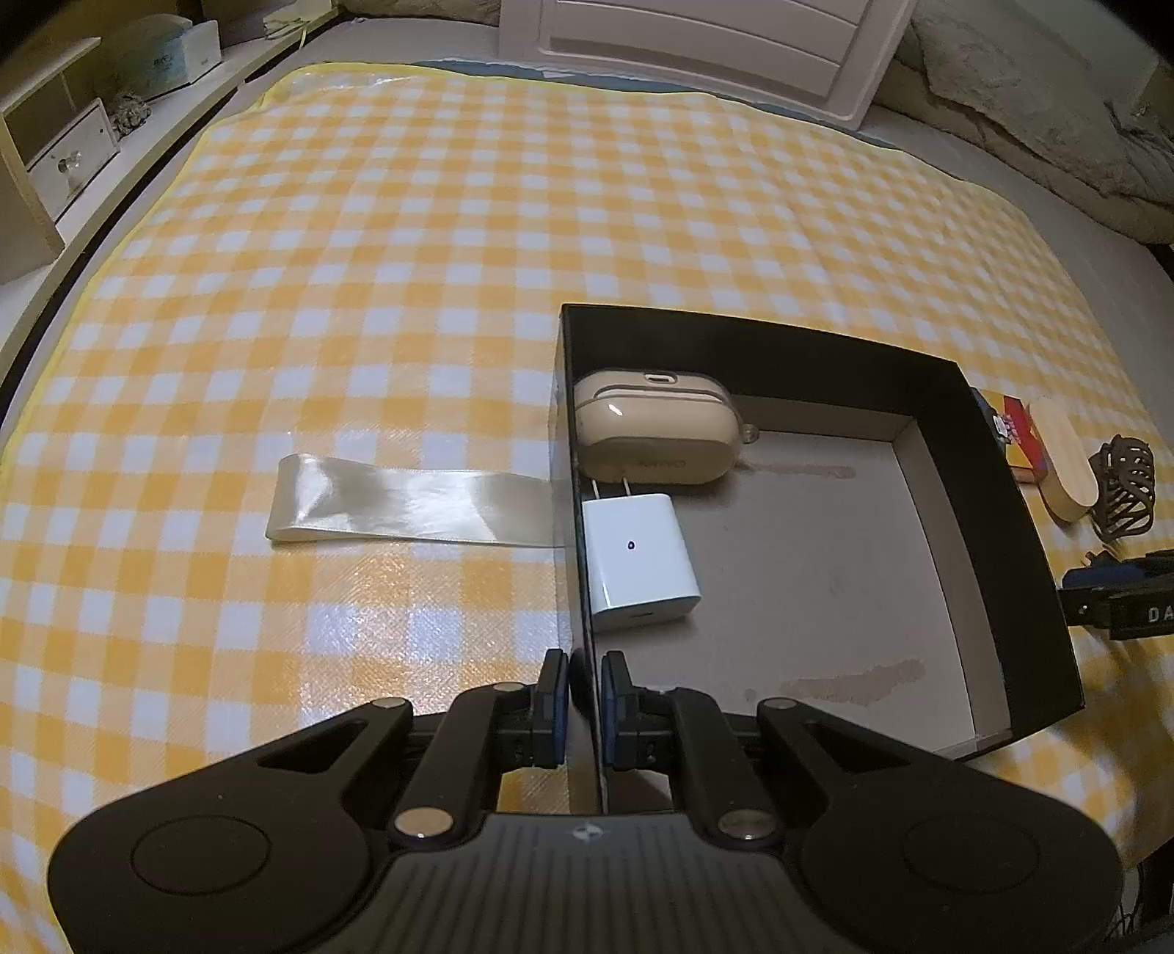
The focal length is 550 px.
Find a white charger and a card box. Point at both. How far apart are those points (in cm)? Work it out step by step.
White charger: at (639, 566), depth ~ 19.1 cm
Card box: at (1017, 432), depth ~ 28.1 cm
Offset in the image plane ~ 28.5 cm
Depth offset = 28.1 - 19.1 = 9.0 cm
Distance = sqrt(offset in the image plane**2 + depth offset**2) = sqrt(28.5**2 + 9.0**2) = 29.9 cm
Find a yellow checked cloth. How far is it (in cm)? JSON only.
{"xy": [367, 241], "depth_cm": 27.9}
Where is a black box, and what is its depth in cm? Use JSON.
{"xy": [932, 373], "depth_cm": 22.9}
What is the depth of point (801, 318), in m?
0.31
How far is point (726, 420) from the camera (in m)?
0.21
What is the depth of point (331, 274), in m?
0.26
